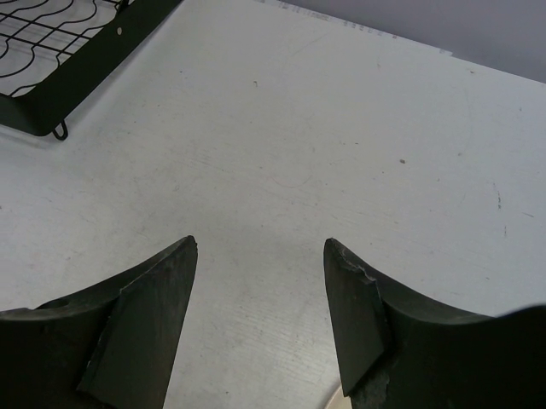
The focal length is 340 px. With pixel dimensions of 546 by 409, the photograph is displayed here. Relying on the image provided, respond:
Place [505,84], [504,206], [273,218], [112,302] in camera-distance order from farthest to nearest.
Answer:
[505,84]
[504,206]
[273,218]
[112,302]

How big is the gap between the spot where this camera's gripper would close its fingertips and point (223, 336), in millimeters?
165

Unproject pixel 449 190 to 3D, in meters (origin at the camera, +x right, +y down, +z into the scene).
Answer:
(0.194, -0.021, 0.367)

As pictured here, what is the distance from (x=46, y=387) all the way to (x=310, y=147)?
0.351 metres

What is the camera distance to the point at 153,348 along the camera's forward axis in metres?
0.098

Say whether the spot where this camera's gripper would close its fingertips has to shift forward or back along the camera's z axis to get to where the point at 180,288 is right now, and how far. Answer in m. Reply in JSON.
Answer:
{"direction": "back", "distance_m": 0.024}

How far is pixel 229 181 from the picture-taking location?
35.1 centimetres

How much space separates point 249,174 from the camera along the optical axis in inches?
13.94

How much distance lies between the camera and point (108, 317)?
0.235ft

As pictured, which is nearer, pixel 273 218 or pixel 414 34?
pixel 273 218

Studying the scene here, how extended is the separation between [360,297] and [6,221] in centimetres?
36.4

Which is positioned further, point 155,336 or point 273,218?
point 273,218

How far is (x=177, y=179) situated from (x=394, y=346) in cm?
31.9

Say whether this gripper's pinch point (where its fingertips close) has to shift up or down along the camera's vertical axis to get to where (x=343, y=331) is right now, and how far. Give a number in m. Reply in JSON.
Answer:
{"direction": "down", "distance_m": 0.024}

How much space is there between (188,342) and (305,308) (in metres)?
0.104

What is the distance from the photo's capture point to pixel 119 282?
0.303ft

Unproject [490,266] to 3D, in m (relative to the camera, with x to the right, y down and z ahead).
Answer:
(0.215, 0.056, 0.327)

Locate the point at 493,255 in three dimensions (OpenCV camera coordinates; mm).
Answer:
(222, 46, 333)

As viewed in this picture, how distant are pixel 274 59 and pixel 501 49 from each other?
329mm

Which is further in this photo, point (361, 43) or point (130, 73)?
point (361, 43)

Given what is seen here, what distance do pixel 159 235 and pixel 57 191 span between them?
0.396ft

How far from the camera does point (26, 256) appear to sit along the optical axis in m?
0.304

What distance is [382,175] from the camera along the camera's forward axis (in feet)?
1.217

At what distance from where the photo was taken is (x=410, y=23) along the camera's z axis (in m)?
0.496

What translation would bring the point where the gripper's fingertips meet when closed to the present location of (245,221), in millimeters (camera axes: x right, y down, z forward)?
(-21, -4, 180)

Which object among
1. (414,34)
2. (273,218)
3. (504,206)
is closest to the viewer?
(273,218)

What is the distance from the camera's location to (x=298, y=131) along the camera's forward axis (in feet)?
1.291
